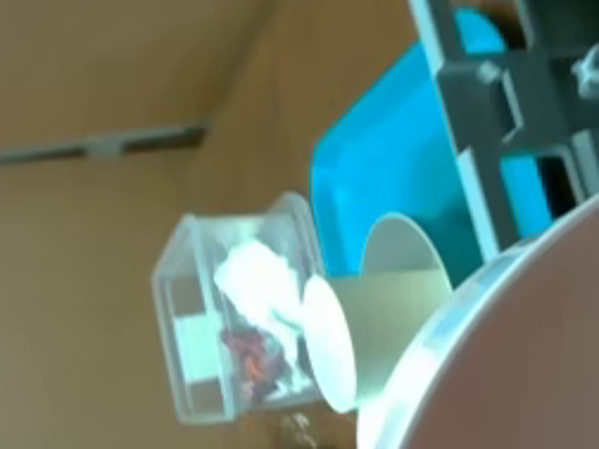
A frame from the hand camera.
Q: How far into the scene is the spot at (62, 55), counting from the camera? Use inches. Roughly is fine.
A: 31 in
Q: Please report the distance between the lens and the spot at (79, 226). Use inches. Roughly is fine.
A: 46 in
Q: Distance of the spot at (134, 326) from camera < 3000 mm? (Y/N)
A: Y
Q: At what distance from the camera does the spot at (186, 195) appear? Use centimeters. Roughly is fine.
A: 123 cm
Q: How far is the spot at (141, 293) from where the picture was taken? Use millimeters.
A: 1169 mm
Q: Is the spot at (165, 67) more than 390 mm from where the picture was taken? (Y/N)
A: Y
